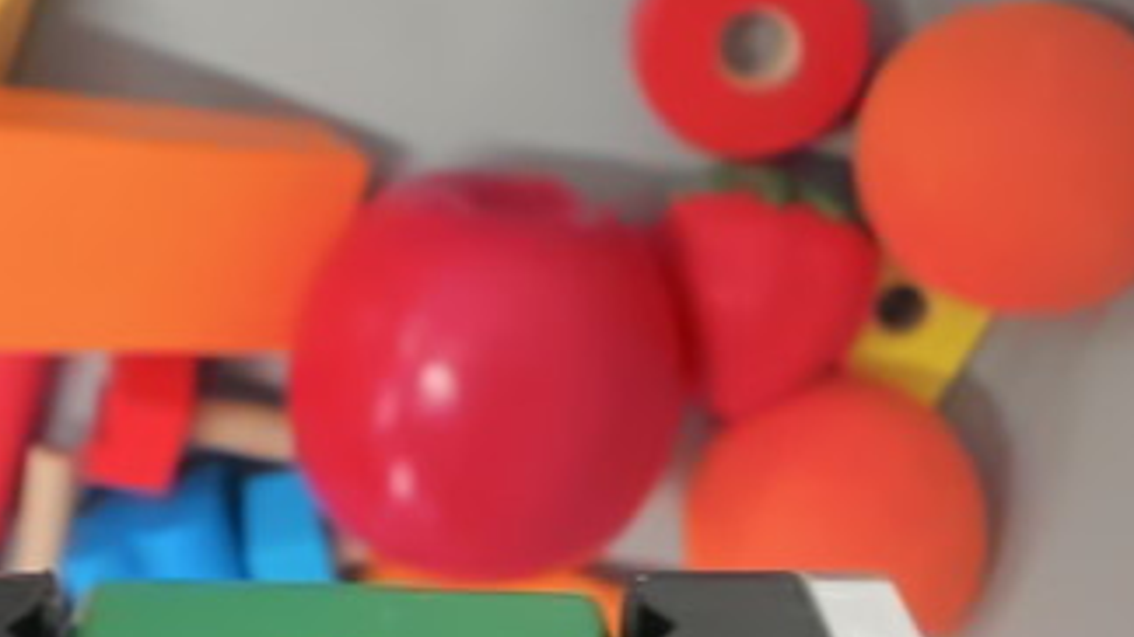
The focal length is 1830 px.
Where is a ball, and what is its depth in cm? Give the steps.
Pixel: (1027, 134)
Opposite edges: (1025, 1), (1025, 313)
Apparent size = 313 − 1 = 312 px
Physical size ≈ 5.6 cm
Distance = focal length × physical size ÷ apparent size = 1830 × 5.6 ÷ 312 = 32.8 cm
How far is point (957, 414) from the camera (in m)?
0.38
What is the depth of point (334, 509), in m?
0.33
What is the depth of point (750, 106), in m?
0.35
